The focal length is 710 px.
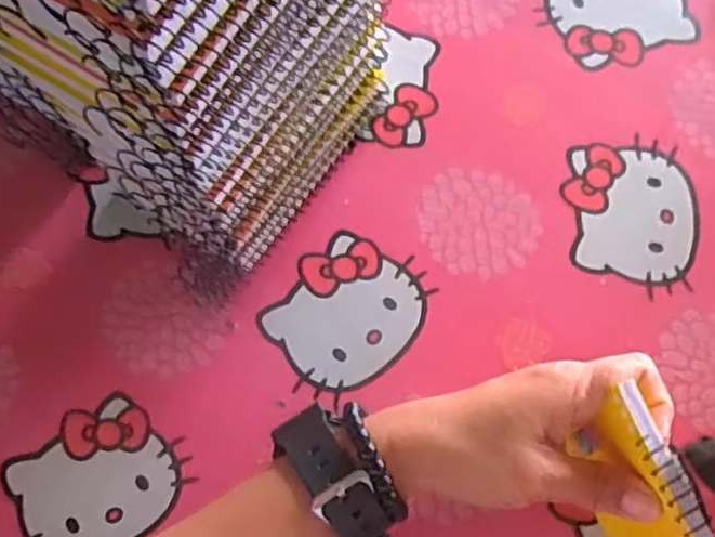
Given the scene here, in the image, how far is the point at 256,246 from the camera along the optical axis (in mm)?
372

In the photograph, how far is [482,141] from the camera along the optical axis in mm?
416

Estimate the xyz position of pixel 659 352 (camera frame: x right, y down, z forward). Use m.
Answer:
(0.156, 0.044, 0.365)

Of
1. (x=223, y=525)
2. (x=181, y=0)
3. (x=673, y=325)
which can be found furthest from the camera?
(x=673, y=325)

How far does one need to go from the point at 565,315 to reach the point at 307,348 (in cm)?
13.7

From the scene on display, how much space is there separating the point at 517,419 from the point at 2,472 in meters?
0.255

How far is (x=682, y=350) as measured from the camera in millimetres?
365

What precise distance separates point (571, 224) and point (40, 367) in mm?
296

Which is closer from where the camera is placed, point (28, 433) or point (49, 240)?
point (28, 433)

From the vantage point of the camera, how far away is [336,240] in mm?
393

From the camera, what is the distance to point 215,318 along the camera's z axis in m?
0.376

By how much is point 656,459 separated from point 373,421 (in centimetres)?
11.3

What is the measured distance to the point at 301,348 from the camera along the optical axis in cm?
37.1

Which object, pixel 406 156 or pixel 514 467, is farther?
pixel 406 156

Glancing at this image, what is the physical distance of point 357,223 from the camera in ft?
1.306

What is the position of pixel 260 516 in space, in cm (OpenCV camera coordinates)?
(-4.0, 10.2, 28.2)

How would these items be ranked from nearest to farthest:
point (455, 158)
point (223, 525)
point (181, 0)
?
point (181, 0)
point (223, 525)
point (455, 158)

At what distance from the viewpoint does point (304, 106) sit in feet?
1.108

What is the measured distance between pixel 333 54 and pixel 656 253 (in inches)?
7.90

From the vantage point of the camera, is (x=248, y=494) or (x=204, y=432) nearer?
(x=248, y=494)

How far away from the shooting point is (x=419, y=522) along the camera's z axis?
336 mm

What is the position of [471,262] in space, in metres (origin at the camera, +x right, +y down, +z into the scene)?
(0.061, -0.002, 0.388)

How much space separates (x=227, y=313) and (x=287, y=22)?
6.12 inches
